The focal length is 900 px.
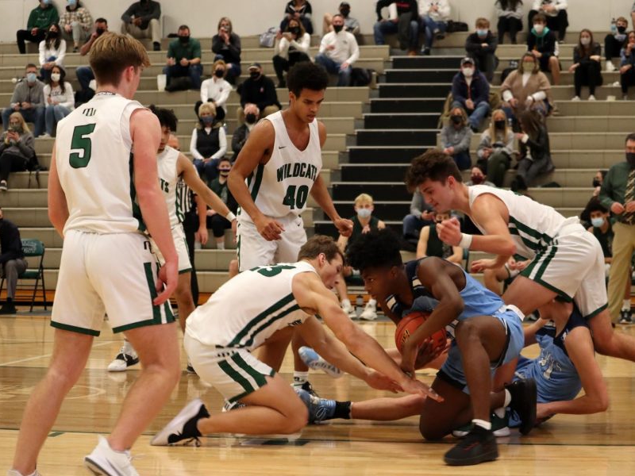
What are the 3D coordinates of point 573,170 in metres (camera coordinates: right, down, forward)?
(3.68, -0.97, 12.99)

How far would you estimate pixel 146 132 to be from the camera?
11.1 feet

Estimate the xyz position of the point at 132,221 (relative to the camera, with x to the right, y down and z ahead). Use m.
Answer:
(-0.69, -0.06, 3.39)

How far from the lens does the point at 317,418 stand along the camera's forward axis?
4859 millimetres

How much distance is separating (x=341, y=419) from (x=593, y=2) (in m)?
13.8

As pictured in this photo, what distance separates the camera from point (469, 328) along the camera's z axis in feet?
14.2

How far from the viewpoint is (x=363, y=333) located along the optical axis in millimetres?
4055

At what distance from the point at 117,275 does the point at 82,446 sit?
1.36 m

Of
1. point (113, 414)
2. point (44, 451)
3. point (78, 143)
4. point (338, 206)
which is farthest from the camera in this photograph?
point (338, 206)

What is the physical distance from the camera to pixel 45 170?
48.6ft

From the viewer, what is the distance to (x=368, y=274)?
436 centimetres

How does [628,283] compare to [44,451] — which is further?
[628,283]

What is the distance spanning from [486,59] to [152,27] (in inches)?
279

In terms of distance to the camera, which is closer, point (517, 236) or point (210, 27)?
point (517, 236)

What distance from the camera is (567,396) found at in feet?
16.2

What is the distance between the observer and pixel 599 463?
3.98 meters

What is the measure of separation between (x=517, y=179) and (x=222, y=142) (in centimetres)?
437

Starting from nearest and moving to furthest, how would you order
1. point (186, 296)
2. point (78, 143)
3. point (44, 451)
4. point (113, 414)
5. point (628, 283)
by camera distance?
point (78, 143), point (44, 451), point (113, 414), point (186, 296), point (628, 283)

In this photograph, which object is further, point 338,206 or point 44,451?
point 338,206

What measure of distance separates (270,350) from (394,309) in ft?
2.72

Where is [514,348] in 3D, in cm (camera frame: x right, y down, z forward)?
(99, 55, 453)

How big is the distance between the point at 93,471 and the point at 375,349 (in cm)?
135

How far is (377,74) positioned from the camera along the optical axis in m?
15.9
